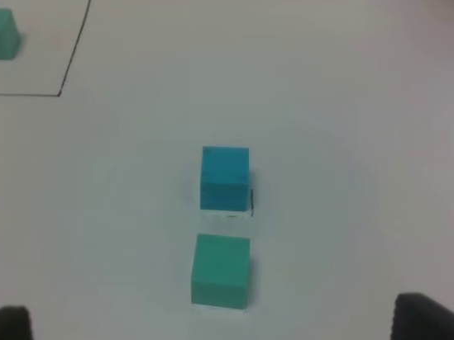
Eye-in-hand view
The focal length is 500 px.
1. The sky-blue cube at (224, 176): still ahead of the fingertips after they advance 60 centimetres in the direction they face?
nope
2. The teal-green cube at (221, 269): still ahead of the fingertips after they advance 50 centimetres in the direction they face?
nope
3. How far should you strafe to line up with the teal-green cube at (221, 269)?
right by 2.6 centimetres
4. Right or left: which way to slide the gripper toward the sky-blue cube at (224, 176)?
right
